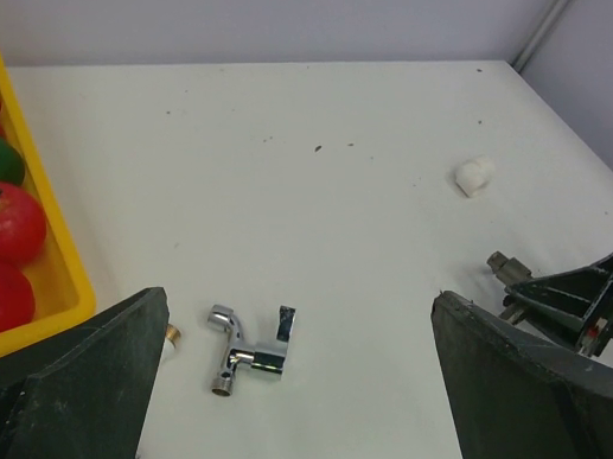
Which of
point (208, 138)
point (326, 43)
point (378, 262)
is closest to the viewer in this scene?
point (378, 262)

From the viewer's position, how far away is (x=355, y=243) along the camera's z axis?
546 mm

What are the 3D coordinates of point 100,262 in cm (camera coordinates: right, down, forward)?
(-20.3, 3.3, 44.7)

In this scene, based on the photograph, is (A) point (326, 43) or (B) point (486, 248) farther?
(A) point (326, 43)

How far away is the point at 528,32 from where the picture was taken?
92.4cm

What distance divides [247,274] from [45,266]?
191 mm

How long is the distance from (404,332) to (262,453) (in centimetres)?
19.4

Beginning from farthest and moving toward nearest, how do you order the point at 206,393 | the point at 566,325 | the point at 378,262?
the point at 378,262
the point at 566,325
the point at 206,393

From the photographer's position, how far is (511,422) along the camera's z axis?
93 mm

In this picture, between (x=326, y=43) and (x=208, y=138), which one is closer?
(x=208, y=138)

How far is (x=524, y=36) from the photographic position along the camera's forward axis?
931mm

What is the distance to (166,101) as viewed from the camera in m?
0.62

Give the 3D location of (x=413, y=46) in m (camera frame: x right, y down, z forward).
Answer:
(0.190, -0.325, 0.838)

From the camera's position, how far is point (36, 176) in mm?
416

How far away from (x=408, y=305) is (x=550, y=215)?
1.013 ft

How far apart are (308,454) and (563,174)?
24.11 inches

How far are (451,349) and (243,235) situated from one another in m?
0.40

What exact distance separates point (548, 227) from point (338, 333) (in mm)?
378

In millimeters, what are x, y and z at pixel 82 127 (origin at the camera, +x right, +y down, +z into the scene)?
(-270, -123, 551)

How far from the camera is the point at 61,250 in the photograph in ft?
1.23

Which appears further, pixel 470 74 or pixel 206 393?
pixel 470 74

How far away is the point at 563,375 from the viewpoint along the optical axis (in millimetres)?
81

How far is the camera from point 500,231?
0.62 metres
